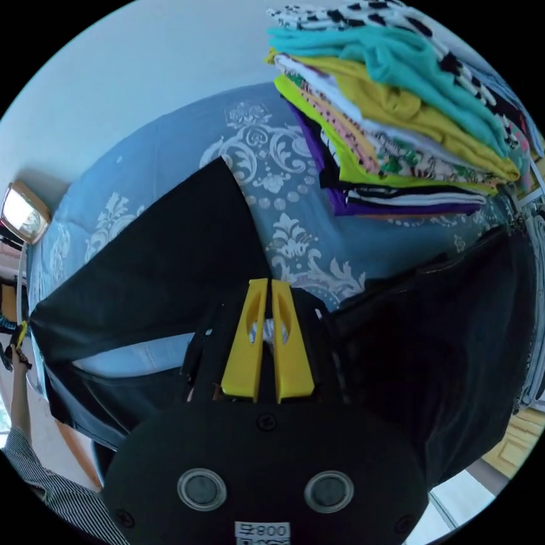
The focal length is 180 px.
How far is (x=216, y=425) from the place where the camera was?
3.9 centimetres

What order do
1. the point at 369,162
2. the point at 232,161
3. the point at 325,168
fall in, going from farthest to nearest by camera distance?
the point at 232,161 > the point at 325,168 > the point at 369,162

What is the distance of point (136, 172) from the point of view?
15.38 inches

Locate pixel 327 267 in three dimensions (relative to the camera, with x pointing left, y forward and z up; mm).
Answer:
(-95, 295, 9)

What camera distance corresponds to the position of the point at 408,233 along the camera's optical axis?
29.4cm

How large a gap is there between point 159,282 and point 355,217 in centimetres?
40.6

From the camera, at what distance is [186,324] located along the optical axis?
0.296 metres

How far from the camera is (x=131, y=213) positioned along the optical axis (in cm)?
36.5

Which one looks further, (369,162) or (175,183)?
(175,183)

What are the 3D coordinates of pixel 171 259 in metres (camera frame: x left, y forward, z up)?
(0.202, 0.321, 0.030)

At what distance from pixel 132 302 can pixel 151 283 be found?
0.073 meters

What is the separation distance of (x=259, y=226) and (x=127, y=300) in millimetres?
337

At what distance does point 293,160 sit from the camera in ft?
1.128

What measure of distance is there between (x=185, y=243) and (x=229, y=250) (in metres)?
0.098

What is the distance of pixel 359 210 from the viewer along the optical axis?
0.861 ft

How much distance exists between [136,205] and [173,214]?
0.154 m

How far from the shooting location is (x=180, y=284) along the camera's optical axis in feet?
1.013

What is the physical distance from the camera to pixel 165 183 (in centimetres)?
36.7

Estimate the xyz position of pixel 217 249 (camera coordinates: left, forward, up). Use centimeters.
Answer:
(10.1, 31.5, 4.3)

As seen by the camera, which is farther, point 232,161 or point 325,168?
point 232,161

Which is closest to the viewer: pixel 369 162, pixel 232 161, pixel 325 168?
pixel 369 162

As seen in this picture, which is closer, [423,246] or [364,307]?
[364,307]

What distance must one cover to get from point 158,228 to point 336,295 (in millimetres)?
391
